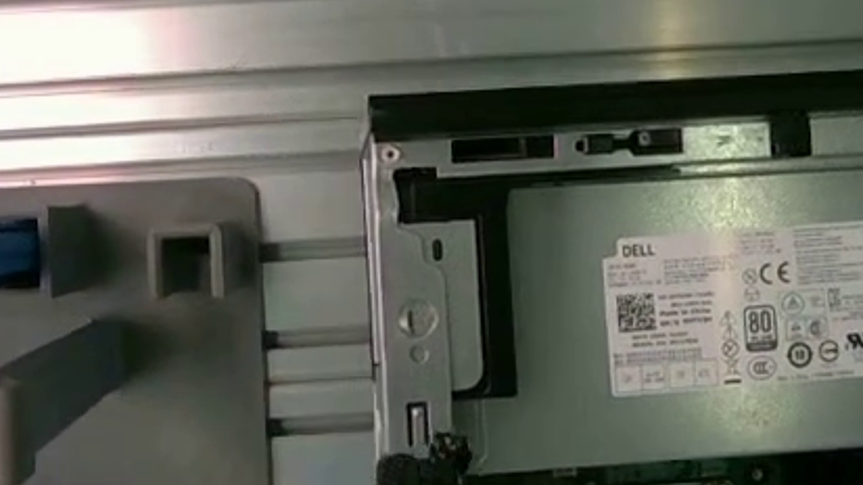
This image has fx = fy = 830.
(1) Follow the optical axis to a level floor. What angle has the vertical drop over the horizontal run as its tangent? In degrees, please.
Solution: 84
